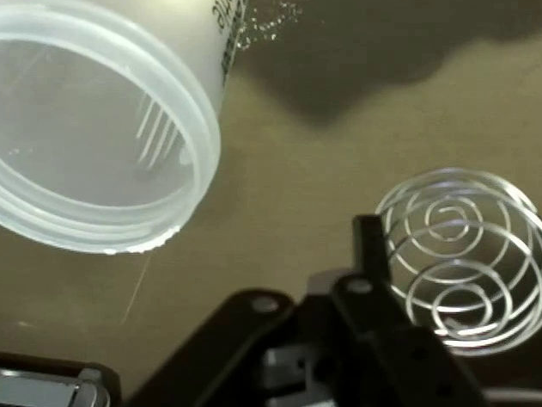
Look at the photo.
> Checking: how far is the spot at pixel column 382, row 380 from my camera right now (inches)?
Somewhere near 3.6 inches.
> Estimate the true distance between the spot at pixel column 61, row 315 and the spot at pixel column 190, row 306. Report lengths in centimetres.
I'd say 12.3 centimetres.
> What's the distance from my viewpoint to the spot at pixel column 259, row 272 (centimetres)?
53.1 centimetres.
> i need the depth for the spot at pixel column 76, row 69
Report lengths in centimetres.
28.4 centimetres or so.
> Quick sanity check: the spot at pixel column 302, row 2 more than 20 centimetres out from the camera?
Yep
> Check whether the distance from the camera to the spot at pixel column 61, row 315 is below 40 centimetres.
Nope
